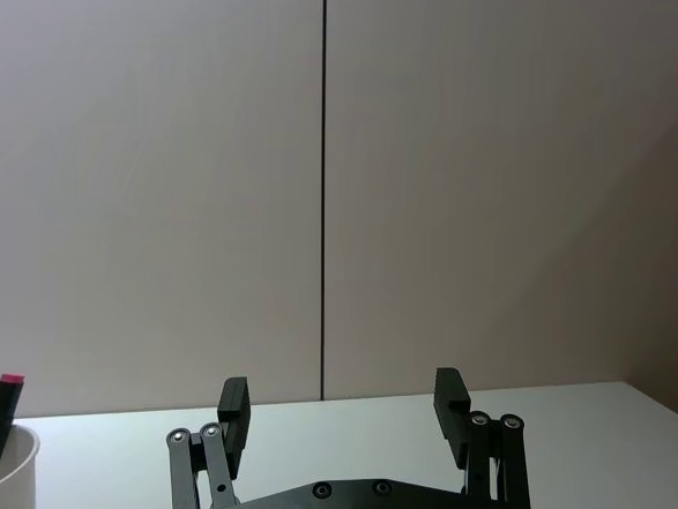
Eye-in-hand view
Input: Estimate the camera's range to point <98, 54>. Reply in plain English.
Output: Approximately 45.1 cm.
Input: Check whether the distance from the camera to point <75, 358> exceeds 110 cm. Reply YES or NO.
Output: NO
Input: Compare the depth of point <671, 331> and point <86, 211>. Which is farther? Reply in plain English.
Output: Point <671, 331> is more distant.
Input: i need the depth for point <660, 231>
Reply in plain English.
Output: 58.6 cm.
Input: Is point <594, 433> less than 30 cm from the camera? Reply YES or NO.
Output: NO
